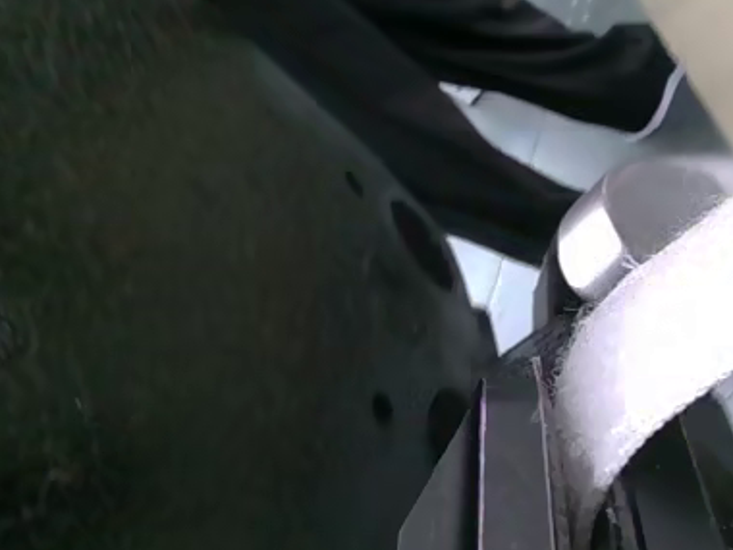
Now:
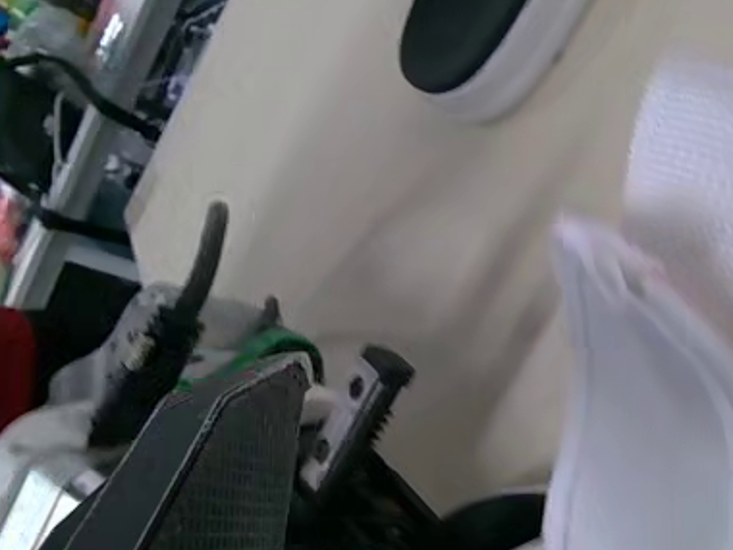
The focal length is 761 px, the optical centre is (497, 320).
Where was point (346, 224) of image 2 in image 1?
out of view
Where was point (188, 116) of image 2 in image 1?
out of view
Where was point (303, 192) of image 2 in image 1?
out of view
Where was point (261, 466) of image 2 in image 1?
on the gripper
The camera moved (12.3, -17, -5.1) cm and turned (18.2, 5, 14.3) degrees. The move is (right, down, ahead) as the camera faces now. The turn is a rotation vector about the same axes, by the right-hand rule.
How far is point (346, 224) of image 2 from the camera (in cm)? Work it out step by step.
In image 1: out of view, so can't triangulate
Depth ~ 34.4 cm
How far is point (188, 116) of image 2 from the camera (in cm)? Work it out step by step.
In image 1: out of view, so can't triangulate
Depth ~ 63.2 cm
